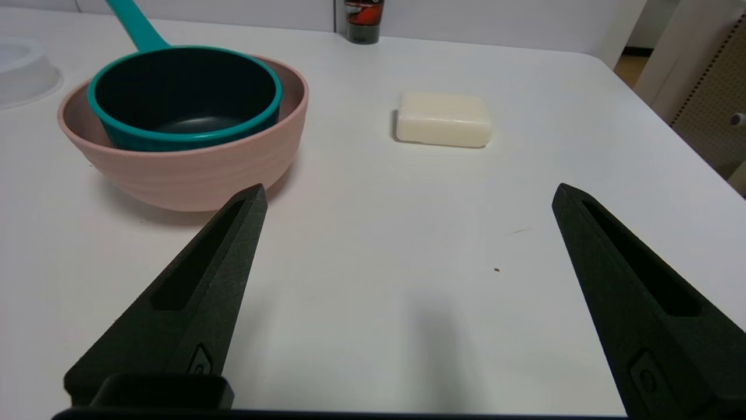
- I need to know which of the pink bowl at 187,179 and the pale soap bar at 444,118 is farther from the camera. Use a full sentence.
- In this photo, of the pink bowl at 187,179 and the pale soap bar at 444,118, the more distant one is the pale soap bar.
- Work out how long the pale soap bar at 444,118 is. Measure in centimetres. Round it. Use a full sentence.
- At its longest, the pale soap bar at 444,118 measures roughly 8 centimeters.
